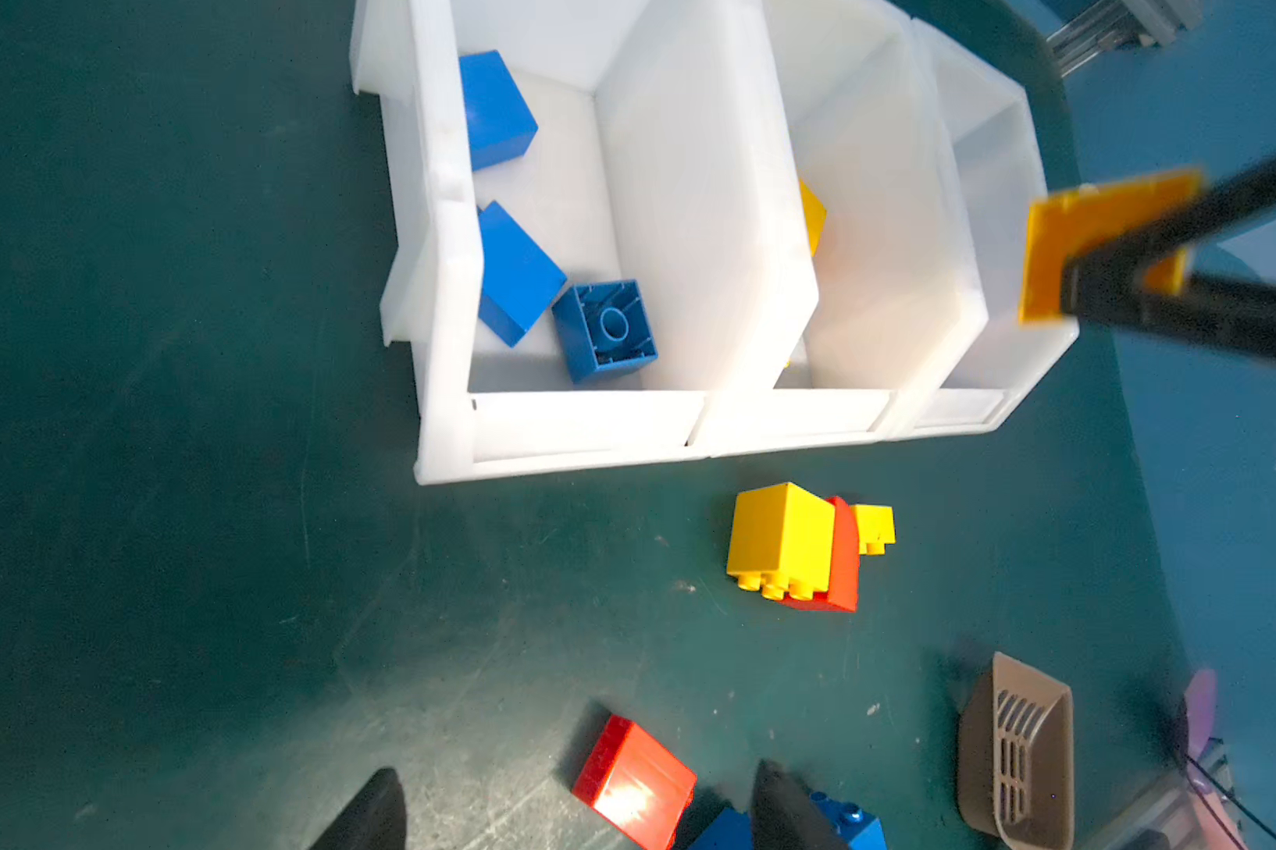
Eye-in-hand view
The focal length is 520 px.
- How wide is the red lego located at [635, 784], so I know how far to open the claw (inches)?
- 1.6 inches.
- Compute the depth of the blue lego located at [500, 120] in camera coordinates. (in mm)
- 200 millimeters.
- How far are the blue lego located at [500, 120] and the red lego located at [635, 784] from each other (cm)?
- 23.8 centimeters.
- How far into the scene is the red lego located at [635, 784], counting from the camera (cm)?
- 19.2 centimeters.
